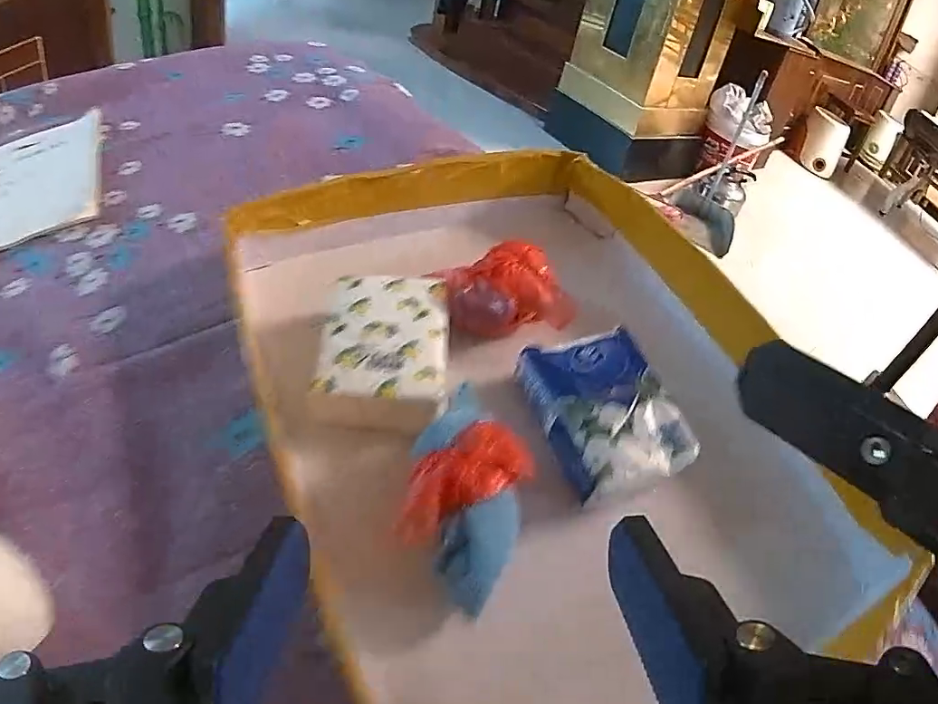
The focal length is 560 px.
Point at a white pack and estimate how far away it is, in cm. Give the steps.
Pixel: (382, 348)
Endpoints: (319, 350), (445, 356)
Size in the image = √((445 − 319)² + (356 − 350)²) = 126 px
Actual size ≈ 5.4 cm
Depth = focal length × actual size / size in the image = 560 × 5.4 / 126 = 24.0 cm
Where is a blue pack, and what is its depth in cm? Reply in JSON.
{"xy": [607, 416], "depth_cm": 22.3}
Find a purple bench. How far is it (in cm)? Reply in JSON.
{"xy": [145, 330], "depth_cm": 25.8}
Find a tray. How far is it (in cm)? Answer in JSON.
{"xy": [688, 275], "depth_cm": 29.5}
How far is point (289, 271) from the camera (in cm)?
29.6
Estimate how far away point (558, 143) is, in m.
2.158
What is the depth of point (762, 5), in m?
1.596
